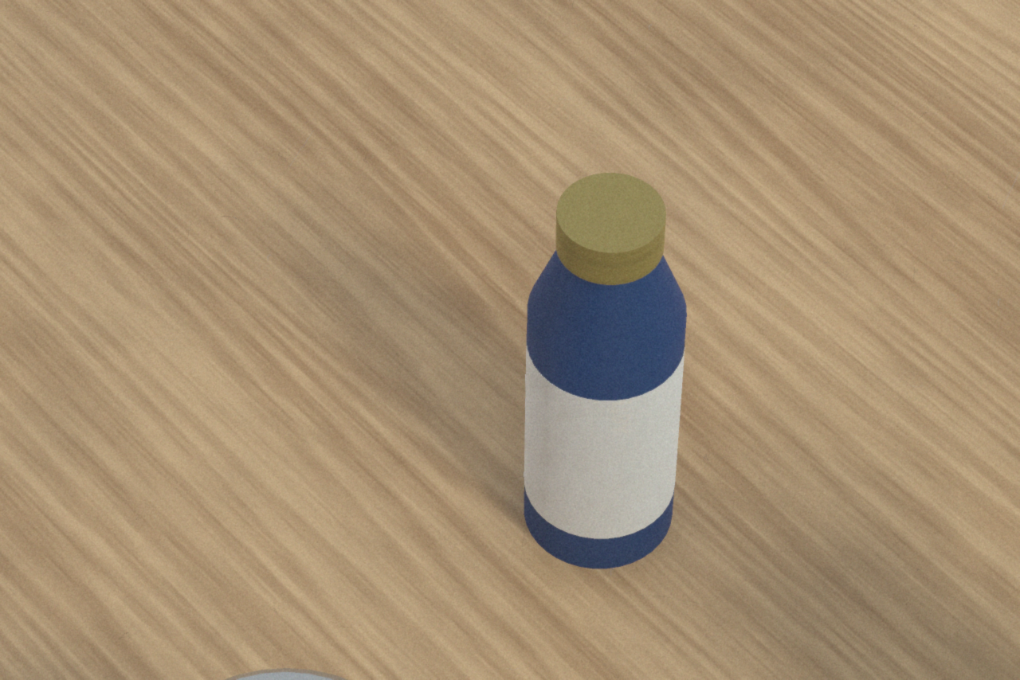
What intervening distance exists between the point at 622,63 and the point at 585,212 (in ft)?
0.771

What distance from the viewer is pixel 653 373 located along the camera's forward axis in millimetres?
920

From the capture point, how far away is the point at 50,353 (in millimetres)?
1036

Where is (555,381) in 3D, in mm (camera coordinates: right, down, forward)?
(13, 12, 924)

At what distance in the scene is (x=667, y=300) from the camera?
0.913 metres

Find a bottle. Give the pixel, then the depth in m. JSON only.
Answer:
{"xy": [603, 378], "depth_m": 0.915}

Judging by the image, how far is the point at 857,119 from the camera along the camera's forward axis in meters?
1.106

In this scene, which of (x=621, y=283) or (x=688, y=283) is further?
(x=688, y=283)

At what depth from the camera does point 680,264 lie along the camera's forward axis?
1.062 meters

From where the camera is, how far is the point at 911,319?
1047mm

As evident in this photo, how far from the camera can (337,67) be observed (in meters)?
1.121

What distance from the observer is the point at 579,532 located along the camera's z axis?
969 millimetres

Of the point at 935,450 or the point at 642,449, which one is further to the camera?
the point at 935,450

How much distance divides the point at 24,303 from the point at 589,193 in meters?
0.232

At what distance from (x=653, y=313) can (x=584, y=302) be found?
20 millimetres

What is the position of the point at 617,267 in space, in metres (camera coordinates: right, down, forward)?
(0.029, -0.020, 0.891)

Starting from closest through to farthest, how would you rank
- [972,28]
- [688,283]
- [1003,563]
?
[1003,563] → [688,283] → [972,28]

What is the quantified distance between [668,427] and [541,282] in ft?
0.203
